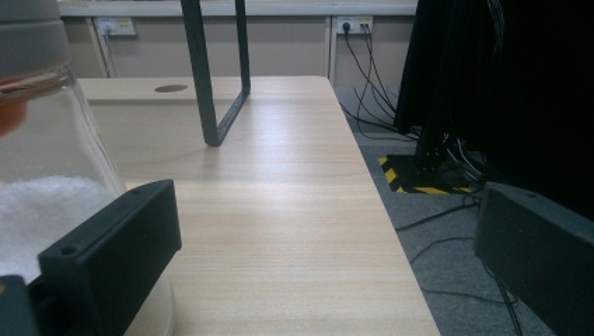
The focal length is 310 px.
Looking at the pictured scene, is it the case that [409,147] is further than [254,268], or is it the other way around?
[409,147]

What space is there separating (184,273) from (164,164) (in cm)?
11.8

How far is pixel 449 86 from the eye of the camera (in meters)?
1.17

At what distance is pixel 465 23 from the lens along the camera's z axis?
1047 mm

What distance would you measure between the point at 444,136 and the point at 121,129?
52.90 inches

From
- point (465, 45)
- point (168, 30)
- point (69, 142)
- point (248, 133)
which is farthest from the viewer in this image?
point (168, 30)

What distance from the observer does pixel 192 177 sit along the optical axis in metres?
0.21

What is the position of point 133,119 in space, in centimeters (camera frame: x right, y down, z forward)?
(-17.4, -5.2, 32.5)

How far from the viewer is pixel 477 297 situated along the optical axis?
84.5cm

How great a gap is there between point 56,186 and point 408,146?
68.71 inches

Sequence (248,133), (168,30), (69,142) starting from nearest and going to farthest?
(69,142)
(248,133)
(168,30)

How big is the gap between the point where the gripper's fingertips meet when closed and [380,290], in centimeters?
5.4

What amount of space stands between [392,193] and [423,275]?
0.43 metres

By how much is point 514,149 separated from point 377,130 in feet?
2.26

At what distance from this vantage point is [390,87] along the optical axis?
1.54m

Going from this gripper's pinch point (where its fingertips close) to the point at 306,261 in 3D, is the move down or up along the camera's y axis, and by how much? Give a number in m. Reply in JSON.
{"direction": "down", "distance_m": 0.037}

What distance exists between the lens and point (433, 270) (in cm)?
93.5

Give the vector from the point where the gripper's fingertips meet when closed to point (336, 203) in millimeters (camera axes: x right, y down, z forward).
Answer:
(15, 15, 70)

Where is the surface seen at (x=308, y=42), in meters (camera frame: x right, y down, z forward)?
(0.058, -0.588, 1.423)

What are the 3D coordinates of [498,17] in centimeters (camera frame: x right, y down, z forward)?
(67.0, -50.2, 100.6)

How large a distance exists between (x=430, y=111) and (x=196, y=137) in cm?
117.4

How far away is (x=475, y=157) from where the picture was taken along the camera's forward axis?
134.5 cm

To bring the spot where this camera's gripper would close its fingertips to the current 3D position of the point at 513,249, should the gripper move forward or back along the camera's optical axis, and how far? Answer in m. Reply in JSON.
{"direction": "back", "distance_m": 0.035}

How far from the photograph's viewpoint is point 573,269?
6.3 centimetres

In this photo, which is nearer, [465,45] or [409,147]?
[465,45]

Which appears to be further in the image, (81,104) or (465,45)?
(465,45)

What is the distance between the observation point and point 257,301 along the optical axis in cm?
12.4
